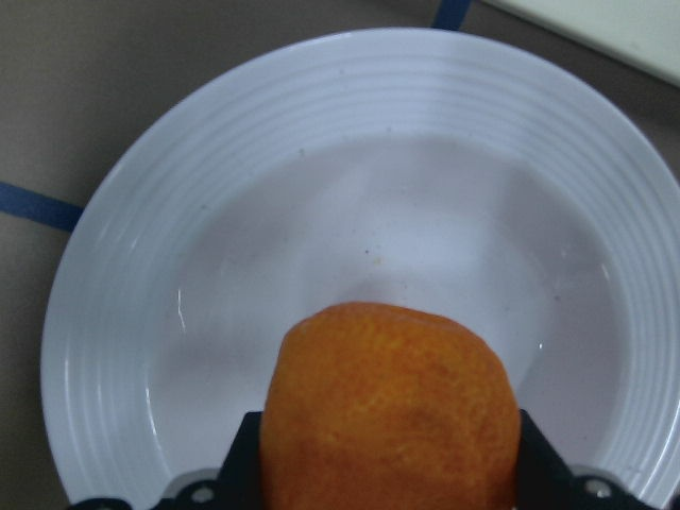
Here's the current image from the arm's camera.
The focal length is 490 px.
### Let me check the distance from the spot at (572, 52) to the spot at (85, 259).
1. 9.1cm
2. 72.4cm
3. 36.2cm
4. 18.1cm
4

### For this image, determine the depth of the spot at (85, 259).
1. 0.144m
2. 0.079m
1

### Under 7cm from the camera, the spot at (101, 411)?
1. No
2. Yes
1

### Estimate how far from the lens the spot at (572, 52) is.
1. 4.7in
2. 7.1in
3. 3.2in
2

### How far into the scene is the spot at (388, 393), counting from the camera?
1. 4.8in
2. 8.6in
1

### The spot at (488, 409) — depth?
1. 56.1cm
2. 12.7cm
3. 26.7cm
2

